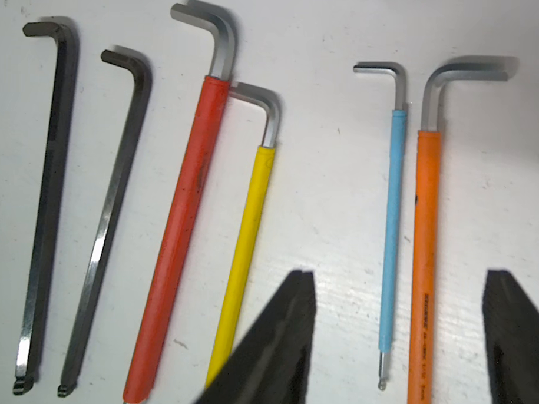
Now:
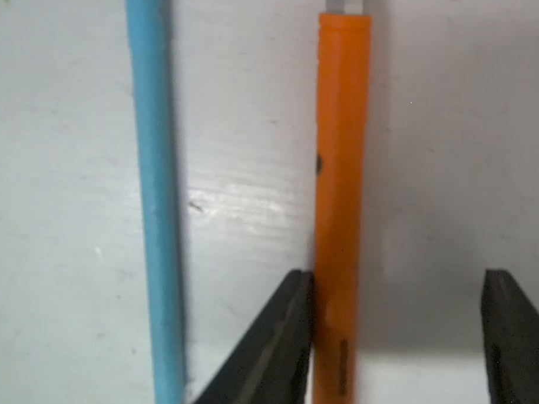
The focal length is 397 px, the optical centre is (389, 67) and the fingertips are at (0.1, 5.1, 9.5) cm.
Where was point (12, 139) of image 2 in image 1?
[331, 194]
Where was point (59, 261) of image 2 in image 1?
[341, 258]
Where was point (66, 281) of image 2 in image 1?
[342, 270]
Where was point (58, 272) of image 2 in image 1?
[340, 264]
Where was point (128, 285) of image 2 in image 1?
[370, 276]
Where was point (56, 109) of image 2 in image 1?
[352, 183]
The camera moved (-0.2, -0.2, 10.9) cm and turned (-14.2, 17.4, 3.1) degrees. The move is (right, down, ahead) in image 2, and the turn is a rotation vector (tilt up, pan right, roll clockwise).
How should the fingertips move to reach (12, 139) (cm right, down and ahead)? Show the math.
Match in image 1: (331, 194)
Lens distortion: small
Without the rotation = (331, 194) rotated by (14.2, -17.4, -3.1) degrees = (209, 104)
Parallax in x = 209 - 12 = 197 px
Pixels from centre = 209 - 389 = -180 px
Depth = (focal length * move right - pixels from centre * move ahead) / parallax = (397 * (-0.2) - (-180) * 10.9) / 197 = (-79.4 - (-1962)) / 197 = 1882.6 / 197 = 9.6 cm
Right of the camera = (x - centre x) * depth / focal length = (12 - 389) * 9.6 / 397 = -9.1 cm
Down from the camera = (y - centre y) * depth / focal length = (139 - 67) * 9.6 / 397 = 1.7 cm
From the fingertips = (right, down, depth) - fingertips = (-9.1, 1.7, 9.6) - (0.1, 5.1, 9.5) = (-9.2, -3.4, 0.1) cm
Between the fingers? no
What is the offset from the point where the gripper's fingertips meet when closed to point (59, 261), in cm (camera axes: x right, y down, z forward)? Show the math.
Match in image 1: (341, 258)
Lens distortion: small
Without the rotation = (341, 258) rotated by (14.2, -17.4, -3.1) degrees = (228, 163)
Parallax in x = 228 - 59 = 169 px
Pixels from centre = 228 - 389 = -161 px
Depth = (focal length * move right - pixels from centre * move ahead) / parallax = (397 * (-0.2) - (-161) * 10.9) / 169 = (-79.4 - (-1754.9)) / 169 = 1675.5 / 169 = 9.9 cm
Right of the camera ≈ -8.3 cm
Down from the camera ≈ 4.5 cm
From the fingertips = (right, down, depth) - fingertips = (-8.3, 4.5, 9.9) - (0.1, 5.1, 9.5) = (-8.4, -0.6, 0.4) cm
Between the fingers? no
